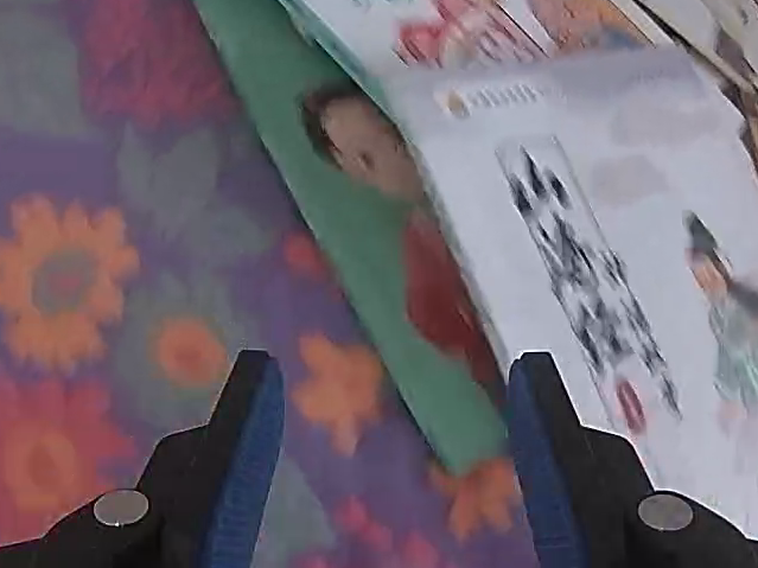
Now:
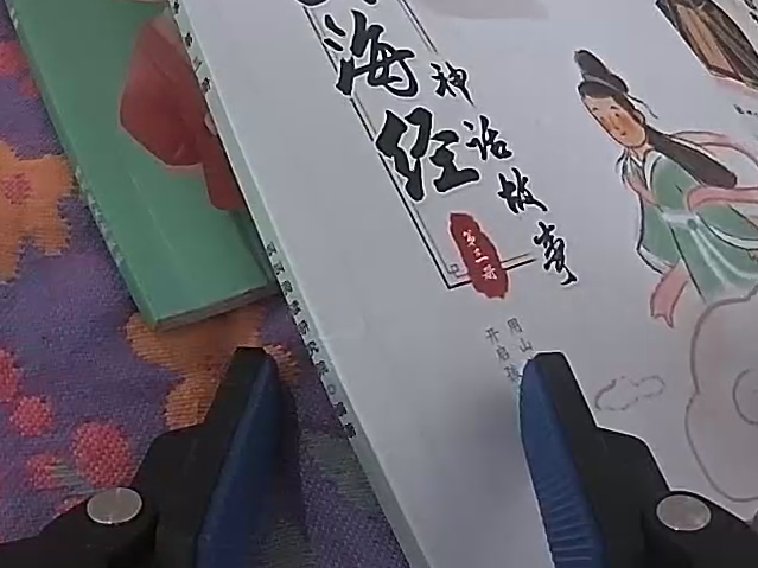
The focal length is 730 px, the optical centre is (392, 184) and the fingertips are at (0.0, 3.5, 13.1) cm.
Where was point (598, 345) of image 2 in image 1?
[685, 457]
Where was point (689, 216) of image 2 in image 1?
[746, 350]
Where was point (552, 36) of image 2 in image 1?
[672, 206]
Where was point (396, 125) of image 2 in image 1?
[587, 316]
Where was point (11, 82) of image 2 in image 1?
[316, 280]
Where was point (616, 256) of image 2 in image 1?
[702, 390]
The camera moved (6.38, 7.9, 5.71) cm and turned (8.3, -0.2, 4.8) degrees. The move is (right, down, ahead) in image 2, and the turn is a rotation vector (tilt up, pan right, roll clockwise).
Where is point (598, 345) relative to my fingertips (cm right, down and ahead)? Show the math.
Match in image 1: (685, 457)
Lens distortion: too large to triangulate
Depth ~ 14.4 cm
Right of the camera ~ 4.3 cm
Down from the camera ~ 3.3 cm
From the fingertips = (right, down, depth) - fingertips = (4.3, 3.3, 14.4) - (0.0, 3.5, 13.1) = (4.3, -0.2, 1.3) cm
If I closed now, would that point be between the fingertips? maybe
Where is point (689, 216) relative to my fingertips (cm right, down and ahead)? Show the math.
Match in image 1: (746, 350)
Lens distortion: too large to triangulate
Depth ~ 18.1 cm
Right of the camera ~ 7.8 cm
Down from the camera ~ 0.8 cm
From the fingertips = (right, down, depth) - fingertips = (7.8, 0.8, 18.1) - (0.0, 3.5, 13.1) = (7.8, -2.7, 5.0) cm
If I closed now, would that point be between the fingertips? no
